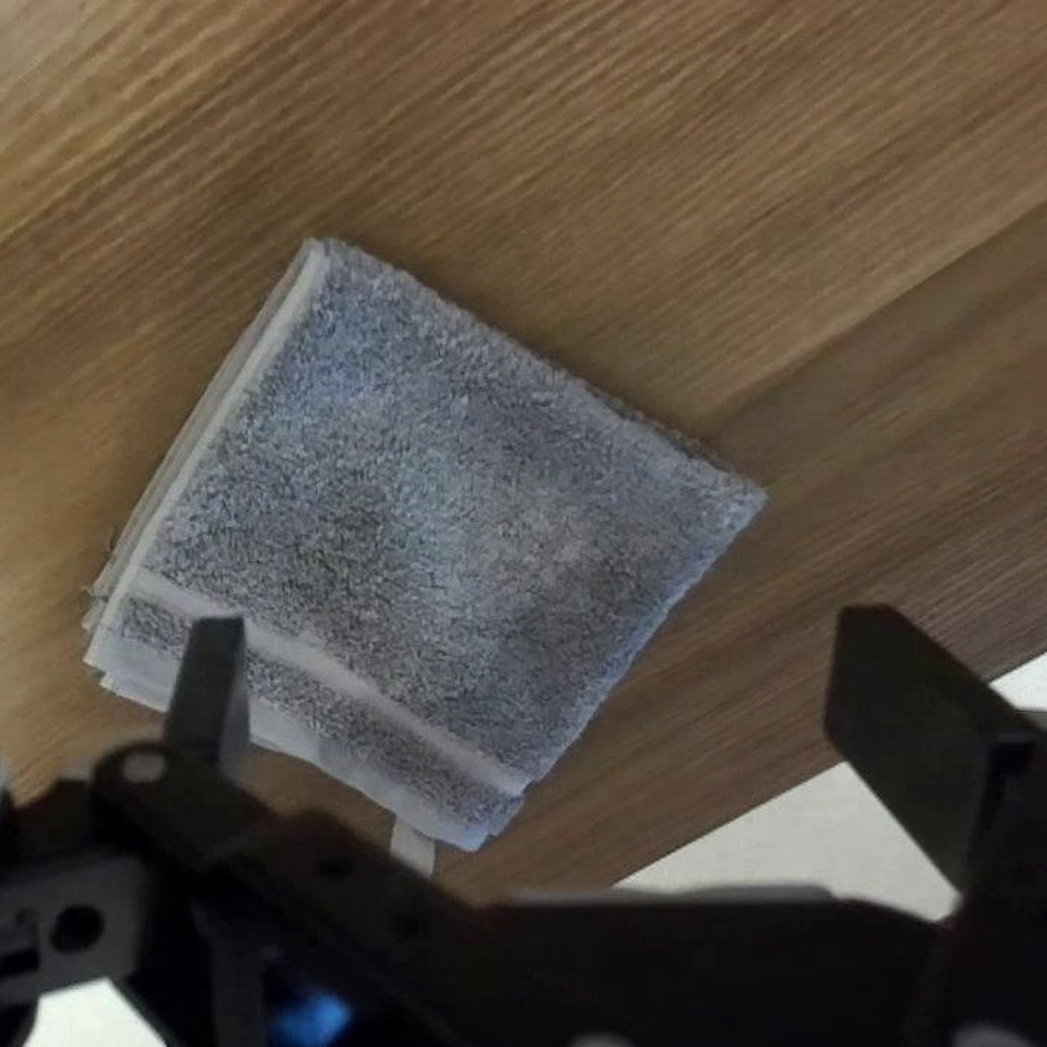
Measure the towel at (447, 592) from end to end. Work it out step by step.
Real size ≈ 16.4 cm
Edges: (179, 435), (609, 688)
Apparent size = √((609 − 179)² + (688 − 435)²) = 499 px
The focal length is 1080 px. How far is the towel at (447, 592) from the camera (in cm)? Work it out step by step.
Distance = focal length × real size ÷ apparent size = 1080 × 16.4 ÷ 499 = 35.5 cm
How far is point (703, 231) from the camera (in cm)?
31.9
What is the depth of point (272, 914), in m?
0.087
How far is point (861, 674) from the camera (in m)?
0.153
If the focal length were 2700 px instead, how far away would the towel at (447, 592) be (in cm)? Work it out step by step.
Distance = focal length × real size ÷ apparent size = 2700 × 16.4 ÷ 499 = 88.7 cm
